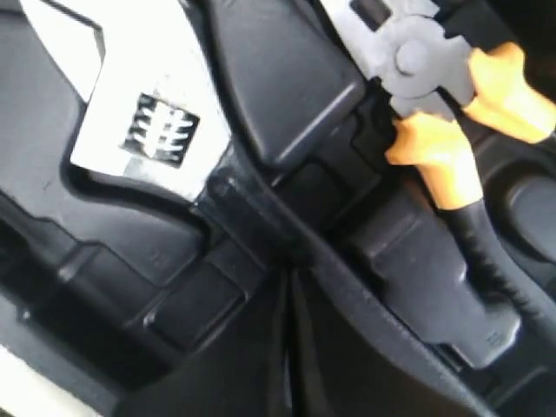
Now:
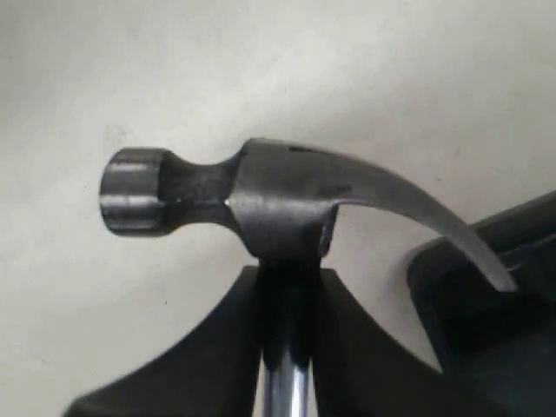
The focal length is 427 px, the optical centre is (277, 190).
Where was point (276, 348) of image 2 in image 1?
moved
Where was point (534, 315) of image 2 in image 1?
out of view
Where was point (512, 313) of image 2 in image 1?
out of view
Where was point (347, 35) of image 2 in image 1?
out of view
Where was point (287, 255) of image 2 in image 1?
moved
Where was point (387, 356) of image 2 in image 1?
on the gripper
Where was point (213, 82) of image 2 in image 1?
out of view
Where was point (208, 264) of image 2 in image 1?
out of view
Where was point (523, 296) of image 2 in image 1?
out of view
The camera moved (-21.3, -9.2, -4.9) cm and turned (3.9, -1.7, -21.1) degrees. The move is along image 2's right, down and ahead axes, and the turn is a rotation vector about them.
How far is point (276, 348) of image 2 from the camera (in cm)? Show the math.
Same point in image 1: it moved, so can't triangulate
Depth by eye ≈ 10.8 cm
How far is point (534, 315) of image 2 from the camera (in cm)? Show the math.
Same point in image 1: out of view, so can't triangulate
Depth by eye ≈ 16.4 cm
